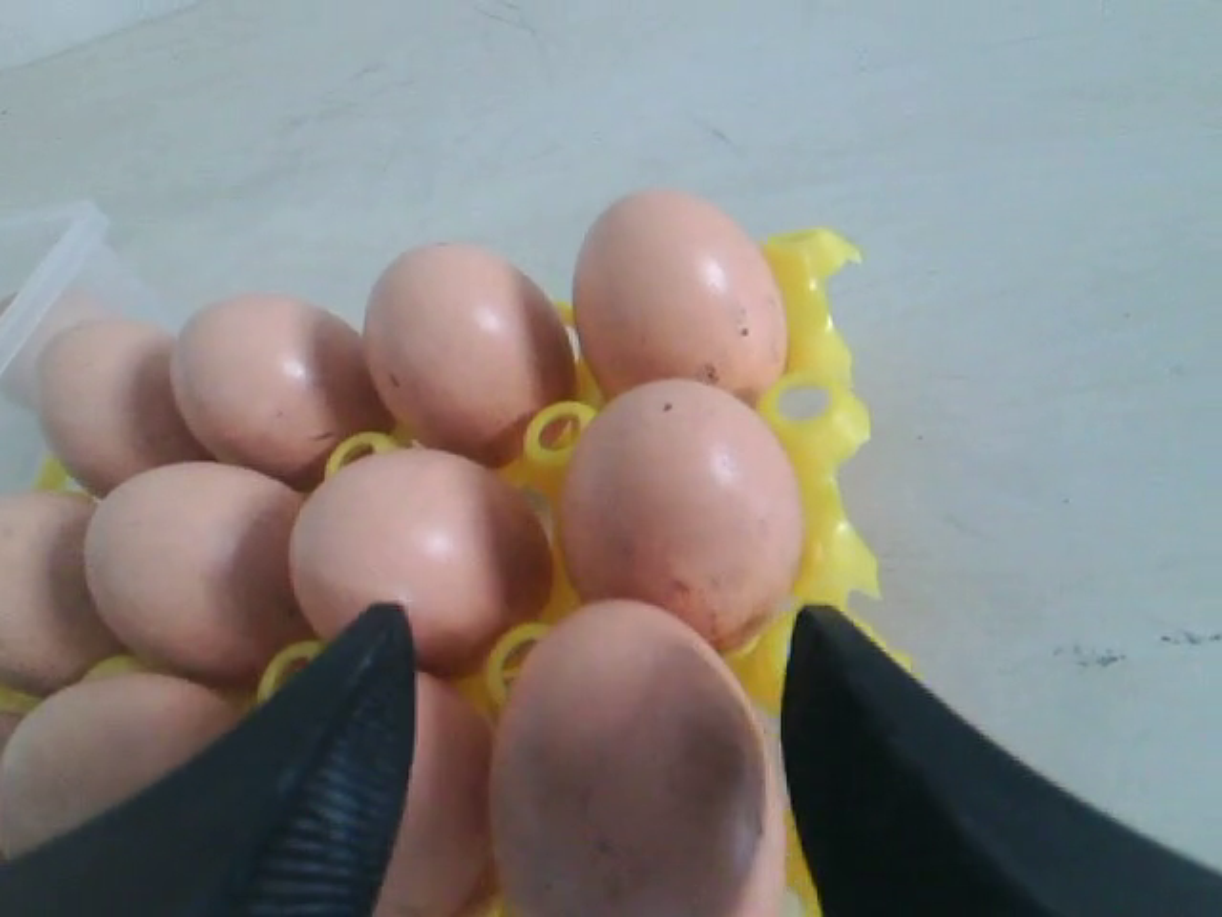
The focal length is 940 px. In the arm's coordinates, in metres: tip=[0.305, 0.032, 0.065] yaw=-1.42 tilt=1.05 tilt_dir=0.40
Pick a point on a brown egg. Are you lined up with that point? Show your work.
Brown egg: at (629, 786)
Going straight down, the gripper lands at: (618, 682)
Error right in the image ≈ 0.000 m
Error up in the image ≈ -0.013 m
Image right, in the arm's axes = (cos(yaw), sin(yaw)) = (cos(-1.42), sin(-1.42)) = (0.150, -0.989)
Image up, in the arm's axes = (-sin(yaw), cos(yaw)) = (0.989, 0.150)
Move = error right × image right + error up × image up = 0.000 × (0.150, -0.989) + (-0.013) × (0.989, 0.150) = (-0.013, -0.002) m
Target = tip + move = (0.305, 0.032) + (-0.013, -0.002) = (0.292, 0.030) m
Distance to move = √((-0.013)² + (-0.002)²) = 0.013 m
Lined up (within 0.02 m)? 0.013 < 0.02, so yes
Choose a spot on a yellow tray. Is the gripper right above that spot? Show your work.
Yellow tray: at (821, 411)
Going straight down, the gripper lands at: (618, 682)
Error right in the image ≈ 0.027 m
Error up in the image ≈ 0.061 m
Image right, in the arm's axes = (cos(yaw), sin(yaw)) = (cos(-1.42), sin(-1.42)) = (0.150, -0.989)
Image up, in the arm's axes = (-sin(yaw), cos(yaw)) = (0.989, 0.150)
Move = error right × image right + error up × image up = 0.027 × (0.150, -0.989) + 0.061 × (0.989, 0.150) = (0.064, -0.018) m
Target = tip + move = (0.305, 0.032) + (0.064, -0.018) = (0.369, 0.014) m
Distance to move = √(0.064² + (-0.018)²) = 0.066 m
Lined up (within 0.02 m)? 0.066 ≥ 0.02, so no
